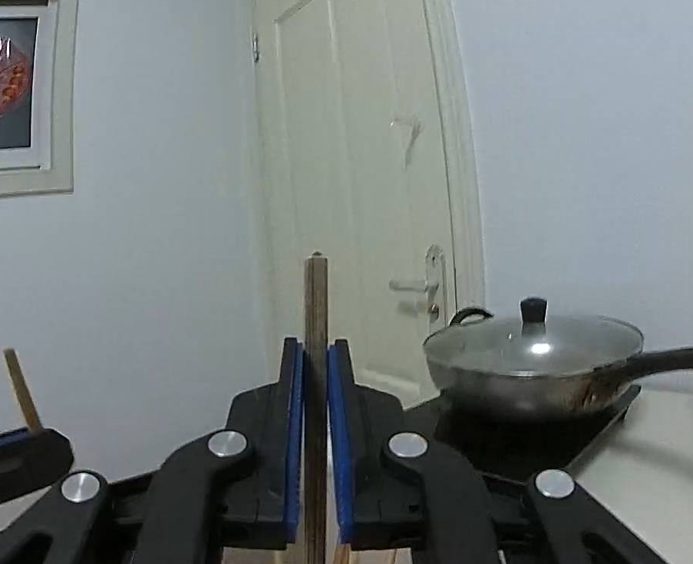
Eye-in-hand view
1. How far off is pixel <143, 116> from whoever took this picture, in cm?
146.0
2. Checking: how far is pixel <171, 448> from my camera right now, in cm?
156.6
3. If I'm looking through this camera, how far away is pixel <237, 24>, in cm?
161.9
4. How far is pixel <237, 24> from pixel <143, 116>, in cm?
54.1
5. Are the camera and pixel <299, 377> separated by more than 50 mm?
yes
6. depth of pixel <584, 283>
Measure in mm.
785
